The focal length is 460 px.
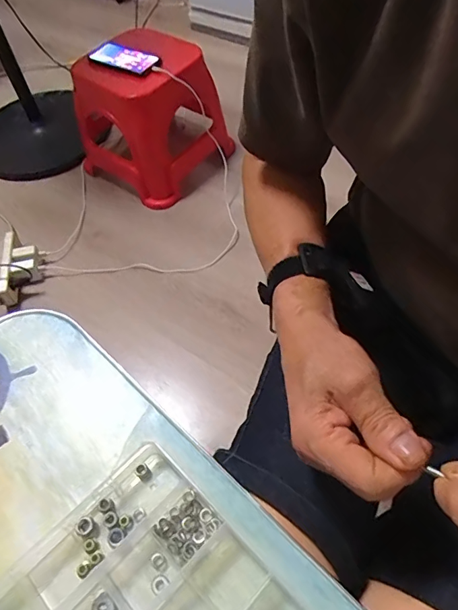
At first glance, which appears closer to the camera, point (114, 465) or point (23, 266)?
point (114, 465)

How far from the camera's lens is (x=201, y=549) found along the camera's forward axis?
0.802 feet

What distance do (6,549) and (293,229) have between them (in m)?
0.291

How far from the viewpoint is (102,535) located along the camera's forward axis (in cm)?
25.2

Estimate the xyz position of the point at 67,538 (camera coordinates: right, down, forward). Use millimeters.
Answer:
(-90, 131, 255)

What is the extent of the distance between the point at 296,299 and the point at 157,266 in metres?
0.738

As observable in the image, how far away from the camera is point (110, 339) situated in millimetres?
923

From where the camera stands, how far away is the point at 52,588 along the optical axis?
0.242 metres

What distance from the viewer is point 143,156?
1.023 m

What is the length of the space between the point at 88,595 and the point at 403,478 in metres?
0.177

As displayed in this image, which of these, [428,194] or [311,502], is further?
[311,502]

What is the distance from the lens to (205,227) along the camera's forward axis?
3.495ft

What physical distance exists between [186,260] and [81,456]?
770mm

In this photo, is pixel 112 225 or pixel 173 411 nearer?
pixel 173 411

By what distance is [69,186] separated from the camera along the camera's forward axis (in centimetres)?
124.3

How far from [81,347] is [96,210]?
0.863 m

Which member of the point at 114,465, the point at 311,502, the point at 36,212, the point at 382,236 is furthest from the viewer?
the point at 36,212

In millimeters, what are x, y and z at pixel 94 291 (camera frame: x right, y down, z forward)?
(-295, -29, 1000)

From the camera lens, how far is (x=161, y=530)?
9.86 inches

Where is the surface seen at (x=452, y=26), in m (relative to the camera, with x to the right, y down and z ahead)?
(0.098, -0.122, 0.200)

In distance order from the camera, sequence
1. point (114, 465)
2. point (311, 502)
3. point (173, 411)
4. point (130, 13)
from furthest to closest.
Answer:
point (130, 13)
point (173, 411)
point (311, 502)
point (114, 465)

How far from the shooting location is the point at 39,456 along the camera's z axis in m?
0.283

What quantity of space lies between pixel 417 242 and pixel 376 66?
0.112m
